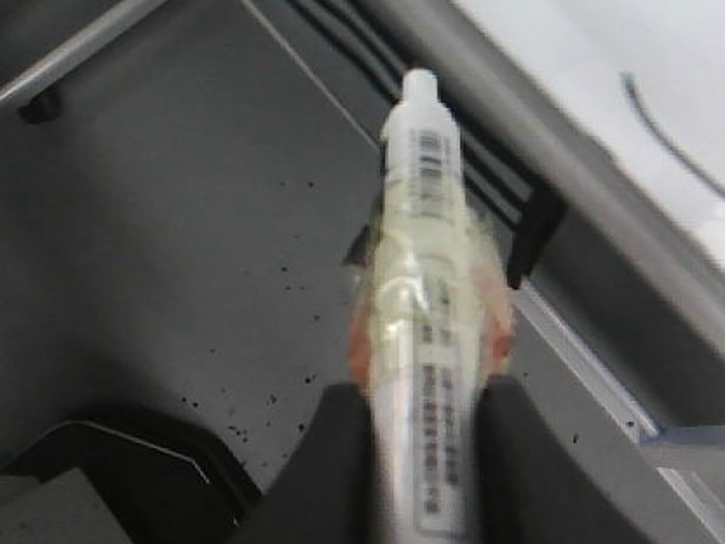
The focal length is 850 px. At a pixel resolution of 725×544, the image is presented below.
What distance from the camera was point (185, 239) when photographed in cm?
110.8

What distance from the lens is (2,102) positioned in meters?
1.132

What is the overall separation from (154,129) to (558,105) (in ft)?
3.200

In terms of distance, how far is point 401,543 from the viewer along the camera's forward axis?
3.50 inches

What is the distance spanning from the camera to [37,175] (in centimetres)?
114.4

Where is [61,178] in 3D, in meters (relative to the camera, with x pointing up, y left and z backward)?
(0.122, 0.389, -1.141)

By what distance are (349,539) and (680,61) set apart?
0.511 feet

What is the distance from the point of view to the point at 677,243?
22.3 centimetres

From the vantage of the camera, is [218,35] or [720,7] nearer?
[720,7]

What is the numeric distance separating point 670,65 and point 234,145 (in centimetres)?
96.3

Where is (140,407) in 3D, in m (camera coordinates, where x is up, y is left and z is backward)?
(-0.162, 0.267, -1.073)

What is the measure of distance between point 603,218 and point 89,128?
3.359 ft

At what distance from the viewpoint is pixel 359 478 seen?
0.093 metres

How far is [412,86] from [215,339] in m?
0.948

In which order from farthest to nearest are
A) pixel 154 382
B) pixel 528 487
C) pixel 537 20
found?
pixel 154 382, pixel 537 20, pixel 528 487

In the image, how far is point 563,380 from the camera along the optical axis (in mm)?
1025

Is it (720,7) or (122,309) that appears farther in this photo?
(122,309)

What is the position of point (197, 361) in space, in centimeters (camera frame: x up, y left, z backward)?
(-10.9, 20.1, -107.6)

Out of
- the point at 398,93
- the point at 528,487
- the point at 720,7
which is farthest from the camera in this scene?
the point at 398,93

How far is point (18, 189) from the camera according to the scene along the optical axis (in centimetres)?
114.3

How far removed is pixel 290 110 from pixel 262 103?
39 millimetres

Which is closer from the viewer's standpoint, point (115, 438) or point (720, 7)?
point (720, 7)

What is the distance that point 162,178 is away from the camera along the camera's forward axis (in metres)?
1.127
